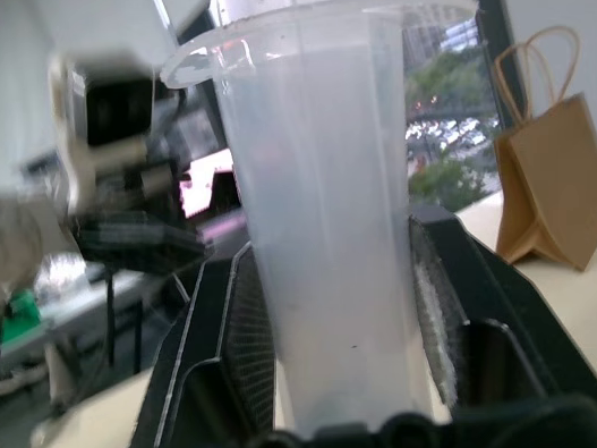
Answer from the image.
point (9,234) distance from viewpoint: 27 cm.
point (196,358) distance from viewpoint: 6 cm.
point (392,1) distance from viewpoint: 7 cm.
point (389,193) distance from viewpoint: 8 cm.
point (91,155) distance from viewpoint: 25 cm.
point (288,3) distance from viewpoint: 7 cm.
